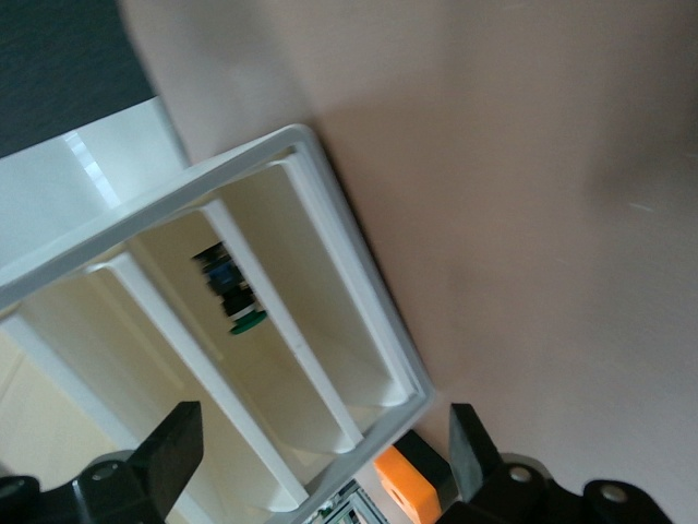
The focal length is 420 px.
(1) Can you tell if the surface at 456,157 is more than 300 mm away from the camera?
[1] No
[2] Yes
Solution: 1
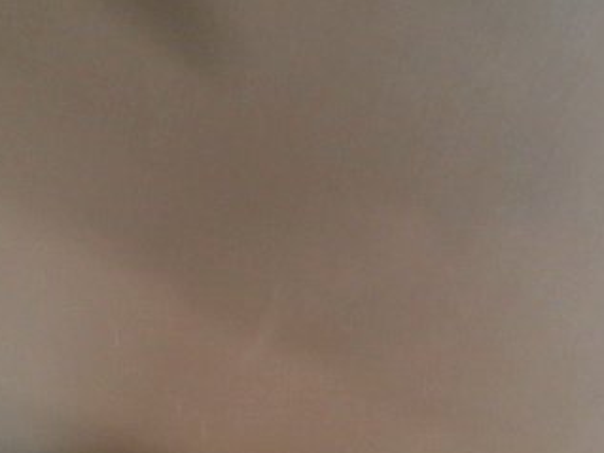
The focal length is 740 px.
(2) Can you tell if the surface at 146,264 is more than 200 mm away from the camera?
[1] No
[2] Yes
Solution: 2
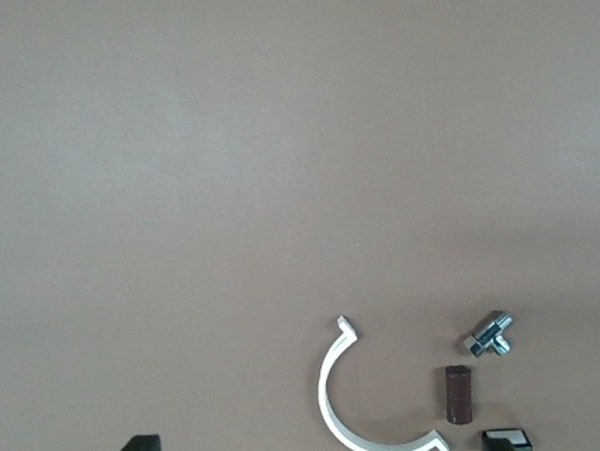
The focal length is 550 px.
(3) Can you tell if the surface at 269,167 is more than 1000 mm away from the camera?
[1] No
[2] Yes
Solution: 1
